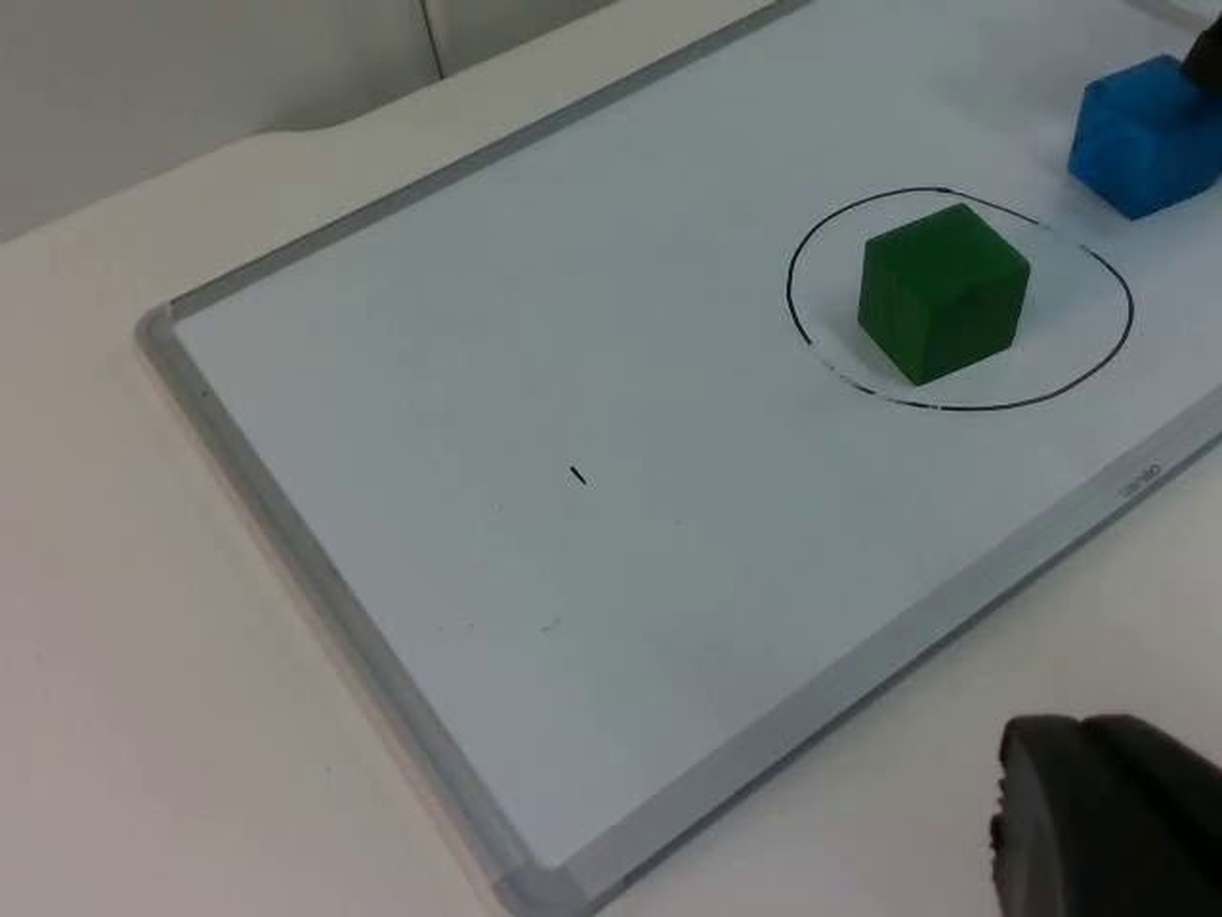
gripper opening for the green cube located at (944, 281) - 7.3 centimetres.
farthest of the green cube located at (944, 281) and the black circle located at (923, 190) - The black circle.
the blue cube located at (1148, 144) z-depth - 55.7 centimetres.
